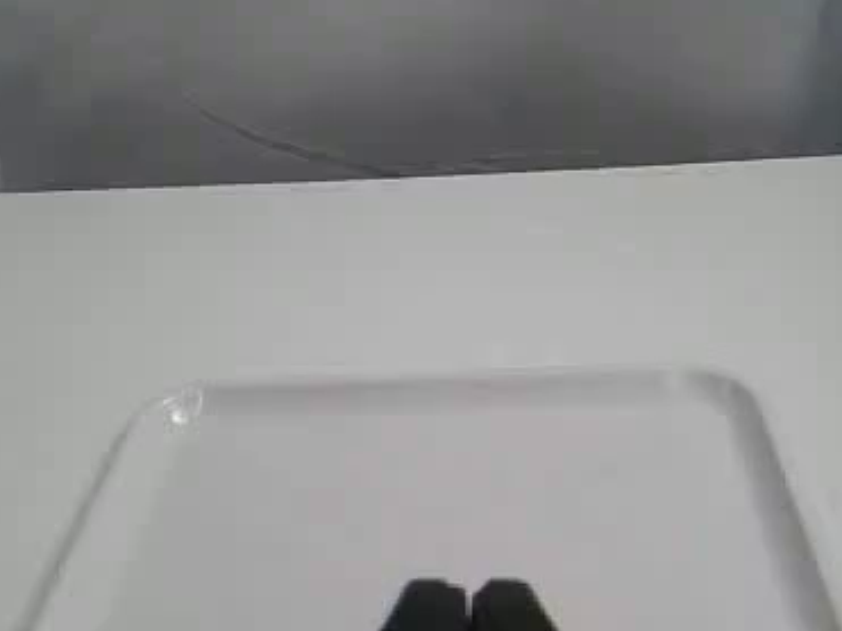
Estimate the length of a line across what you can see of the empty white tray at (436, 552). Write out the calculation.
Real size ≈ 26.9 cm
Edge pixels: (55, 565), (813, 552)
Size in the image = √((813 − 55)² + (565 − 552)²) = 758 px
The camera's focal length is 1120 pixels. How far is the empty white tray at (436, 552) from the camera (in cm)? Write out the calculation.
Depth = focal length × real size ÷ size in the image = 1120 × 26.9 ÷ 758 = 39.7 cm
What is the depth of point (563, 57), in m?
0.79
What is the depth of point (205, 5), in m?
0.77
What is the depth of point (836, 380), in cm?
48.7
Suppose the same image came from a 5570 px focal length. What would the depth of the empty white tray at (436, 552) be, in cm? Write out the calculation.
Depth = focal length × real size ÷ size in the image = 5570 × 26.9 ÷ 758 = 197.7 cm
